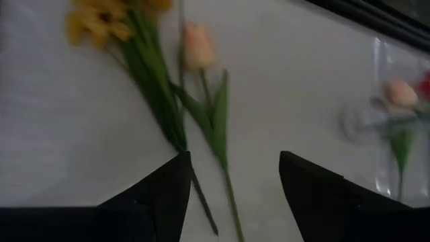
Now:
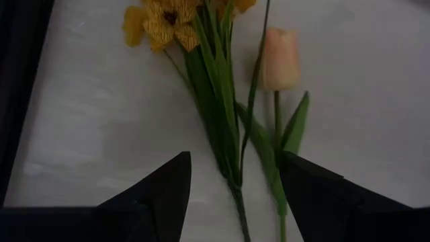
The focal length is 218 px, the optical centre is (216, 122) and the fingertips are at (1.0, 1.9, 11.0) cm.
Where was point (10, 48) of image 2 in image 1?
out of view
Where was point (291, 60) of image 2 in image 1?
[206, 44]
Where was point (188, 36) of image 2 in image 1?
[122, 30]
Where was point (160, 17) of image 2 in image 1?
[97, 18]
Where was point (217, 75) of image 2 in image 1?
[152, 64]
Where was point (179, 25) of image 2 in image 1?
[113, 23]
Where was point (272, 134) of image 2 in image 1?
[204, 105]
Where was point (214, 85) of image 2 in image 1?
[151, 72]
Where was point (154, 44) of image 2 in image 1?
[94, 40]
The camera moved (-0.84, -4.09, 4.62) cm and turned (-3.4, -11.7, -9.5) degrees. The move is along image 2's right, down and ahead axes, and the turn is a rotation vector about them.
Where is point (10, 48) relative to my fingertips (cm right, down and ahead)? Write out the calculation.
Same point in image 1: out of view, so can't triangulate
Depth ≈ 13.9 cm
Right of the camera ≈ -13.3 cm
Down from the camera ≈ -4.8 cm
Offset = (right, down, depth) − fingertips = (-13.3, -4.8, 13.9) − (1.0, 1.9, 11.0) = (-14.3, -6.7, 2.9) cm
Would closing now pinch that exact spot? no
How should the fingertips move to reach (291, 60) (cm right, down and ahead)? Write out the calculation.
Same point in image 1: (206, 44)
Lens distortion: small
Corrected for the turn = (206, 44) rotated by (3.4, 11.7, 9.5) degrees = (266, 31)
Parallax in y = 31 − 60 = -29 px
Pixels from centre = 31 − 122 = -91 px
Depth = (focal length × move down − pixels from centre × move ahead) ÷ parallax = (218 × (-4.09) − (-91) × 4.62) ÷ (-29) = (-891.62 − (-420.42)) ÷ (-29) = -471.2 ÷ (-29) = 16.2 cm
Right of the camera = (x − centre x) × depth ÷ focal length = (291 − 216) × 16.2 ÷ 218 = 5.6 cm
Down from the camera = (y − centre y) × depth ÷ focal length = (60 − 122) × 16.2 ÷ 218 = -4.6 cm
Offset = (right, down, depth) − fingertips = (5.6, -4.6, 16.2) − (1.0, 1.9, 11.0) = (4.6, -6.5, 5.2) cm
Would closing now pinch that exact spot? no
